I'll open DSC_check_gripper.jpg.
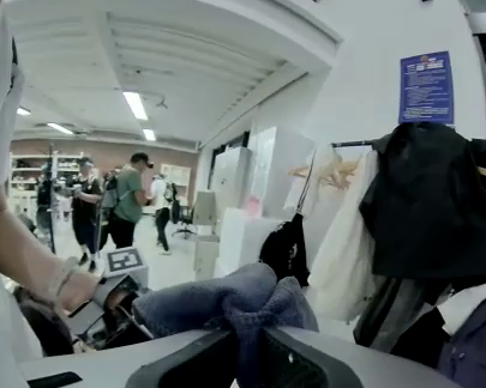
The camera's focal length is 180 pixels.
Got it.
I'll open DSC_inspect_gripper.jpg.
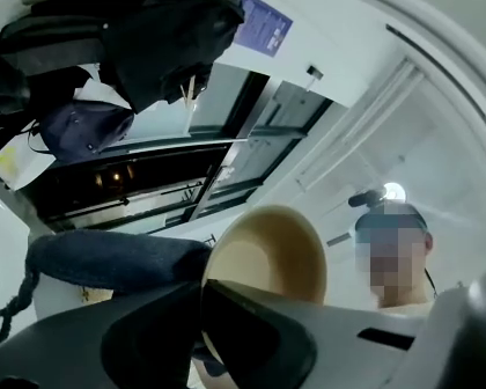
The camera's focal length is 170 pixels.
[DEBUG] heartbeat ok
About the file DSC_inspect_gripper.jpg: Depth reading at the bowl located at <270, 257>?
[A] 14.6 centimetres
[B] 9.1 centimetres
A

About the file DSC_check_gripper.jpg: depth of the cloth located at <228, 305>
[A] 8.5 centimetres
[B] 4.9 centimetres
A

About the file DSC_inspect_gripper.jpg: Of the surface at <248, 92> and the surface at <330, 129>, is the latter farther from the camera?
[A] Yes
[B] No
A

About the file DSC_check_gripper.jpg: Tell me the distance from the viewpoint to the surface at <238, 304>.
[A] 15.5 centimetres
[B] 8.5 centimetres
B

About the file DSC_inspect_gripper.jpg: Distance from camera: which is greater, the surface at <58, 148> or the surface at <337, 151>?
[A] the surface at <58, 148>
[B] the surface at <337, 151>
B

